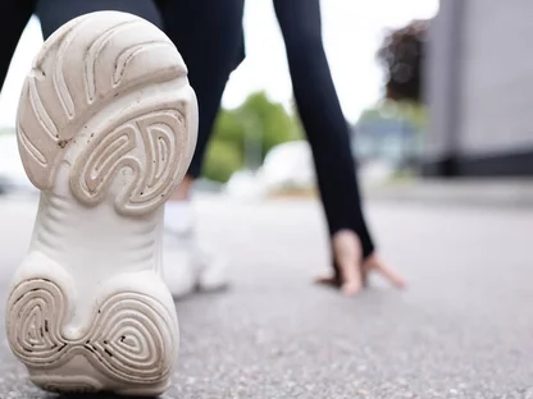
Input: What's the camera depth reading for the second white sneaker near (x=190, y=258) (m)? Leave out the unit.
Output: 1.59
